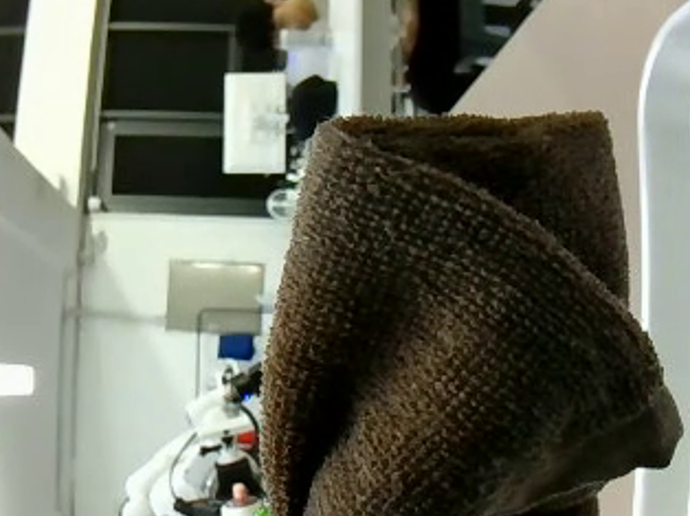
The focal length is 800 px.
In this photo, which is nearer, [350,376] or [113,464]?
[350,376]

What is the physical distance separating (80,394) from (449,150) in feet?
18.403

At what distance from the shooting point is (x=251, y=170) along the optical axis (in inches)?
204.87

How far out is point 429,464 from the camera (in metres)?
0.105

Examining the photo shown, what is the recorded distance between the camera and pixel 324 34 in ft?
7.400

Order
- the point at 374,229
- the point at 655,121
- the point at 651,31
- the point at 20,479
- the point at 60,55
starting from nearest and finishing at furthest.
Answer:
the point at 374,229, the point at 655,121, the point at 651,31, the point at 20,479, the point at 60,55

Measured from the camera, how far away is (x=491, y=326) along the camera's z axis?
0.106 meters

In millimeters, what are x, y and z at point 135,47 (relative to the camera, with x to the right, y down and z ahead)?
(-1503, -1552, 5580)

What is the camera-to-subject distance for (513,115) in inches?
28.24

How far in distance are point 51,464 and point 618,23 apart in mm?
5215

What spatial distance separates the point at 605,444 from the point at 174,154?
565.6 cm

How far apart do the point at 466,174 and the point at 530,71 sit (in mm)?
584

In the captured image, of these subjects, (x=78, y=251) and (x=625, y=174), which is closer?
(x=625, y=174)

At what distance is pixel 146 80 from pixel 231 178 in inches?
37.85

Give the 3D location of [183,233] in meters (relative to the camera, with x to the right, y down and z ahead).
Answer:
(-1.128, -0.176, 5.556)

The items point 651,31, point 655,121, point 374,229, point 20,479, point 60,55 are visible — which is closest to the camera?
point 374,229

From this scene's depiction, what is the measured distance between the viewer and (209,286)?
554.8 cm

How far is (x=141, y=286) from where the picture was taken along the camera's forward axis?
5481 millimetres

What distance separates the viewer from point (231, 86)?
514.9cm

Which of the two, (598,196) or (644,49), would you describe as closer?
(598,196)

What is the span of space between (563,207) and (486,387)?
35 mm

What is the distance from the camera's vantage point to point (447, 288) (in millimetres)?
108

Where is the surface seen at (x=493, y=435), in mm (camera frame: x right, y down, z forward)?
(20, 24, 105)
